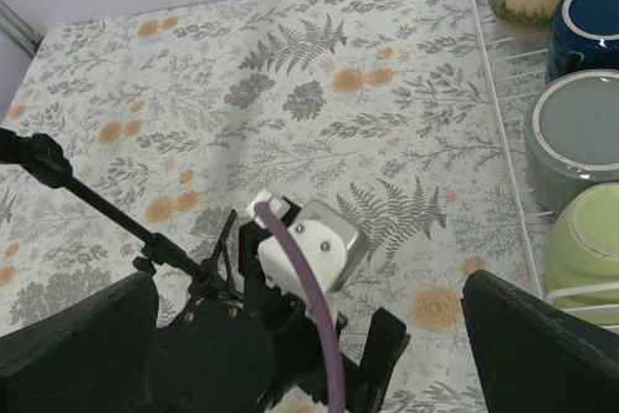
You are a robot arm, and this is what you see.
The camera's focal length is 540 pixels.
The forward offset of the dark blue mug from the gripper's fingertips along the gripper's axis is 32.7 centimeters.
